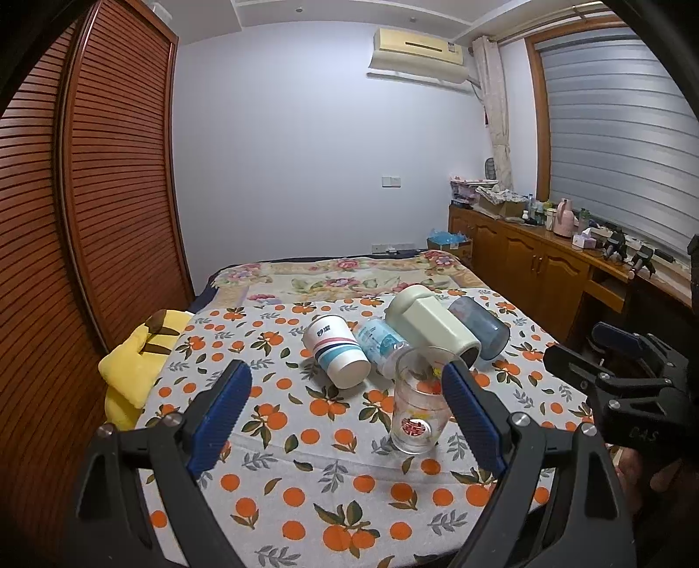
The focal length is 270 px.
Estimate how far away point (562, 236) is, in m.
1.294
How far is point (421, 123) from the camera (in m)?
2.008
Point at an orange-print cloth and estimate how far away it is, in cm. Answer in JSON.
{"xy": [309, 484], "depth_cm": 20.7}
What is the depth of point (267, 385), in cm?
33.3
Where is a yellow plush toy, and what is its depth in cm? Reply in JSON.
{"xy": [129, 369], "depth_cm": 40.6}
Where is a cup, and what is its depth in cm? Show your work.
Position in the image: (328, 338)
Endpoints: (315, 320), (362, 381)
Span in pixels = sqrt((362 - 315)^2 + (381 - 320)^2) = 77 px
Actual span: about 10.2 cm
Depth = focal length * actual span / span in pixels = 270 * 10.2 / 77 = 35.8 cm
